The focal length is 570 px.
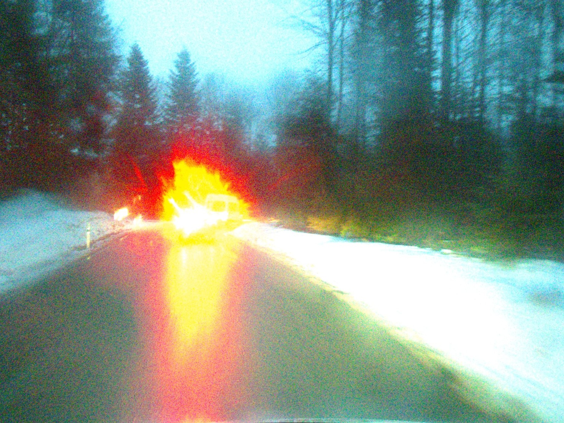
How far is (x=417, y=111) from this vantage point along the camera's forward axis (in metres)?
20.9

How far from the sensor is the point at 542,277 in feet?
38.9

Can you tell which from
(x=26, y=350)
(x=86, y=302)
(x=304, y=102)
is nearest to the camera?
(x=26, y=350)

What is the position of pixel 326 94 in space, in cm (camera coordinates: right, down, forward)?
(267, -669, 3418)

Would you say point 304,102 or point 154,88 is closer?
point 304,102

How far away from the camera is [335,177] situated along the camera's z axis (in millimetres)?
34202

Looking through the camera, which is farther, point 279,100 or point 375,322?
point 279,100

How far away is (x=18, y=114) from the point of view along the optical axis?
2822 centimetres

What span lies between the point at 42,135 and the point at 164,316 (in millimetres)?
26833

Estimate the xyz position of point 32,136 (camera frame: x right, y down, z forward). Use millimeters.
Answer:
(-13660, -3881, 31444)

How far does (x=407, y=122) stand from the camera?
68.0ft

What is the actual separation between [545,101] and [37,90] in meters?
28.6

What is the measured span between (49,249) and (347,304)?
50.5 ft

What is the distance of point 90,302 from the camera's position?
9.63 m

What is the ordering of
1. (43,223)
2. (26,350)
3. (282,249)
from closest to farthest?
1. (26,350)
2. (282,249)
3. (43,223)

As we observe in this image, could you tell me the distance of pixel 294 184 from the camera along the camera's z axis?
33.8 metres

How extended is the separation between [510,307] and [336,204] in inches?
729

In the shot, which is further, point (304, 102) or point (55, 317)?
point (304, 102)

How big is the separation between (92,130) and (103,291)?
98.2ft

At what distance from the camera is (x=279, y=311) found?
8423 millimetres

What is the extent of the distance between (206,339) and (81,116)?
3328 cm

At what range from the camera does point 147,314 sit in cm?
827

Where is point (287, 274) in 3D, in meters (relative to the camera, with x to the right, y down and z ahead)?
(0.13, 1.40, 13.16)
